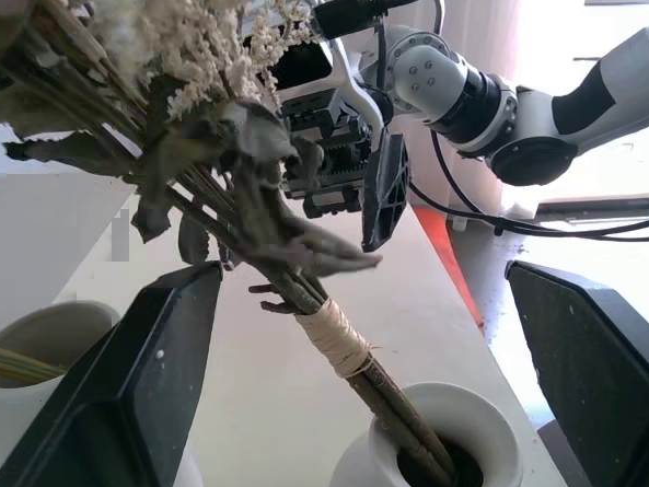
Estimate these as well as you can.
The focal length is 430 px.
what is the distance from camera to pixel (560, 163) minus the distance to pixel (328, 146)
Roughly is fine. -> 12 cm.
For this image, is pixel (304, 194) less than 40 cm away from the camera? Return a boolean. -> true
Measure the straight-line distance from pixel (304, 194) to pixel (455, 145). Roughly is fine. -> Looks like 18 cm.
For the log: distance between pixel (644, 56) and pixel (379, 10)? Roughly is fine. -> That's roughly 20 cm.
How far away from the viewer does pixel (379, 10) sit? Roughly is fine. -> Looks like 24 cm.
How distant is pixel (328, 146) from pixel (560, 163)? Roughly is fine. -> Roughly 23 cm in a straight line.
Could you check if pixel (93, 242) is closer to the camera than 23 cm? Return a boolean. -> false
